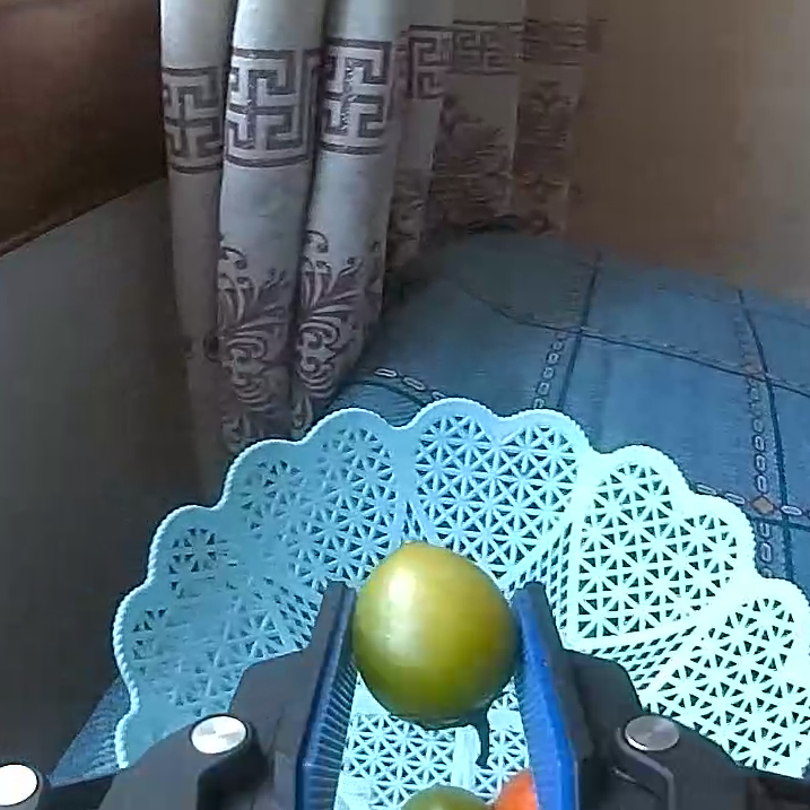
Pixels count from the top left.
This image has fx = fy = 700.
**A rope from the camera is just long enough to reach the yellow-green tomato at column 434, row 636. Would it reach the orange fruit at column 515, row 809 too?**
no

**With sorted(objs, key=lambda o: o.x), would the pale blue lattice basket at column 647, row 569 appear before or after a detection at the image's centre column?**
after

